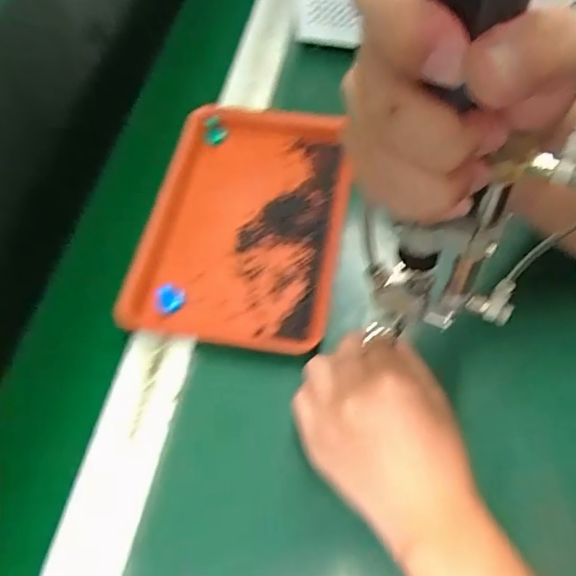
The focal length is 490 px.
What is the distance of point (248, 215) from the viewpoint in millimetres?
438

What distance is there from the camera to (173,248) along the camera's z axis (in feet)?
1.371

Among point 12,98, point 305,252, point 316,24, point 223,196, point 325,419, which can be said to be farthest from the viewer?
point 12,98

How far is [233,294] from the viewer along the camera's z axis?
39.9 cm

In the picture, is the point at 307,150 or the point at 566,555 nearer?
the point at 566,555

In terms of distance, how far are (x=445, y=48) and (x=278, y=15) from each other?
0.453m

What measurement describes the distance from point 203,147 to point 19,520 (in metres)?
0.531

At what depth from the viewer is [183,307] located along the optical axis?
38.8 cm

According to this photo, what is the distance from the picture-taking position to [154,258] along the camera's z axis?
16.05 inches

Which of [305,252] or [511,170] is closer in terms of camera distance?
[511,170]

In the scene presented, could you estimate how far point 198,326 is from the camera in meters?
0.374

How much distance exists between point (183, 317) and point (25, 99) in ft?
2.536

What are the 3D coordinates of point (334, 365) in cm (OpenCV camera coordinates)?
(2.9, 5.0, 30.5)

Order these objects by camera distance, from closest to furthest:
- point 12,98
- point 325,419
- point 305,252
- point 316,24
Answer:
point 325,419 → point 305,252 → point 316,24 → point 12,98

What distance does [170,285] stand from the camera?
15.40 inches

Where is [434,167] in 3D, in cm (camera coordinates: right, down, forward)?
(5.2, -4.3, 17.7)

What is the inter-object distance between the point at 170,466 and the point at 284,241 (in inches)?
7.95

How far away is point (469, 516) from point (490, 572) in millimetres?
28

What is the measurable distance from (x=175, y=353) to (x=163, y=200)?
0.491ft

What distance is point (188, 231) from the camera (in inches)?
16.87

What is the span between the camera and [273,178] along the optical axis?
46.6 centimetres

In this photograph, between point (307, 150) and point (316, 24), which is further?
point (316, 24)

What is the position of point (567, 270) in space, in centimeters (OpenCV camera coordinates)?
(22.0, -1.4, 37.7)
